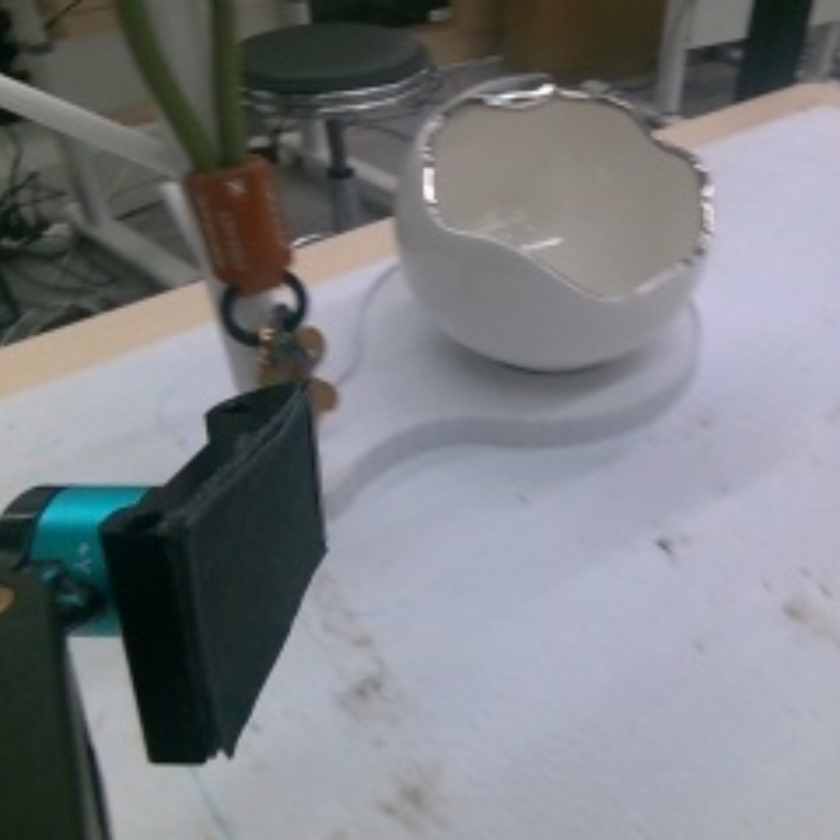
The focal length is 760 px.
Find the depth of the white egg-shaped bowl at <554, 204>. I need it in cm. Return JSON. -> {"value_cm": 37.0}
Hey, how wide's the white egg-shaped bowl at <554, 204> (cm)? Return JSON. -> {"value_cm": 12.5}
